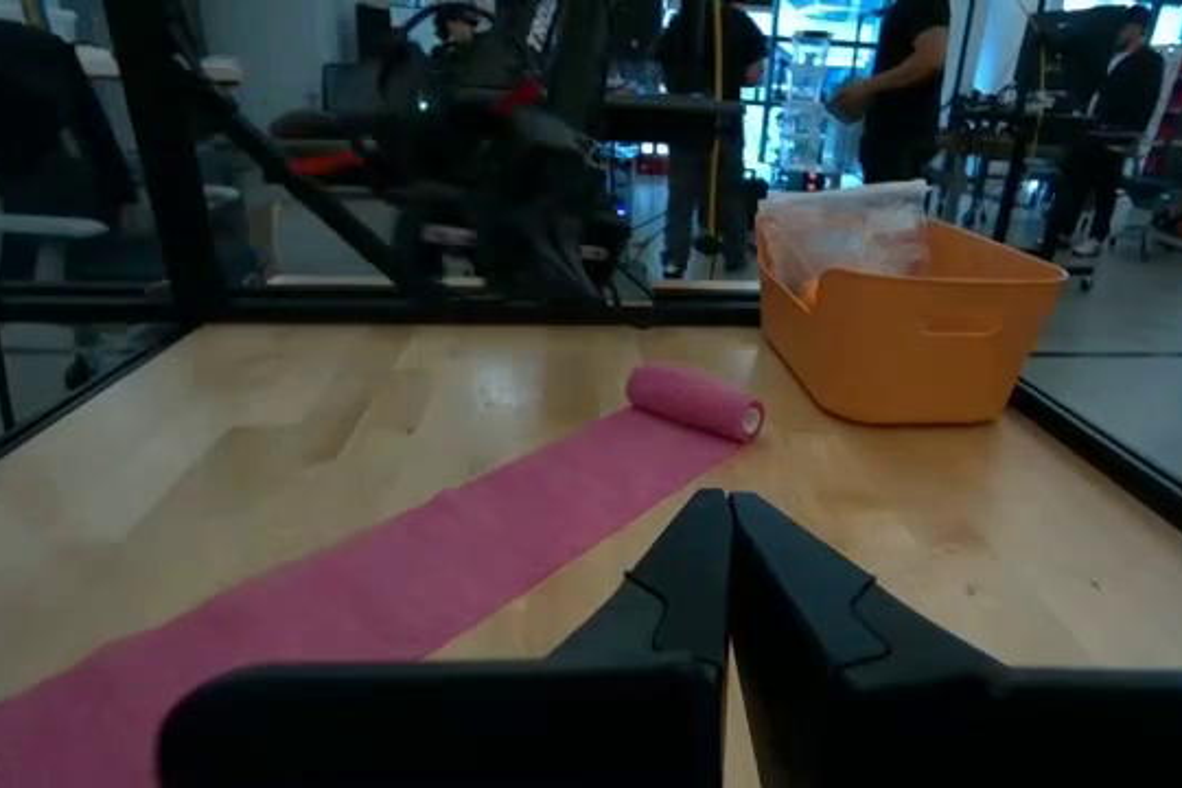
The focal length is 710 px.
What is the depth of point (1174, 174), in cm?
480.4
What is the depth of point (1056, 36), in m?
4.013
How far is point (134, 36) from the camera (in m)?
0.588
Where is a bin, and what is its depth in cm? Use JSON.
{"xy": [907, 346], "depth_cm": 50.3}
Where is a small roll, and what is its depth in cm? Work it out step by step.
Pixel: (675, 392)
Edges: (631, 379), (761, 422)
Span in pixels = √((761 - 631)² + (422 - 379)²) = 137 px
Actual span ≈ 10.4 cm
Depth = focal length × actual span / span in pixels = 710 × 10.4 / 137 = 53.9 cm
